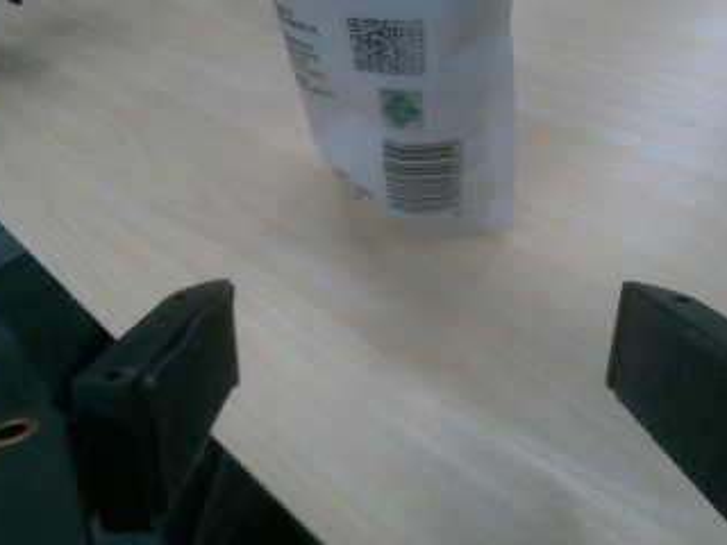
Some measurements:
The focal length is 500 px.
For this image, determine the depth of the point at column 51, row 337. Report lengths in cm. 34.0 cm
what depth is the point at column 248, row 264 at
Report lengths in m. 0.192 m
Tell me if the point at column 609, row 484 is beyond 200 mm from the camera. nope
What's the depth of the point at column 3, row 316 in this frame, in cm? 34.5 cm
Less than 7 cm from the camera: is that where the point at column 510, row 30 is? nope
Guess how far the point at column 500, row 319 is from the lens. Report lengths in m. 0.161 m
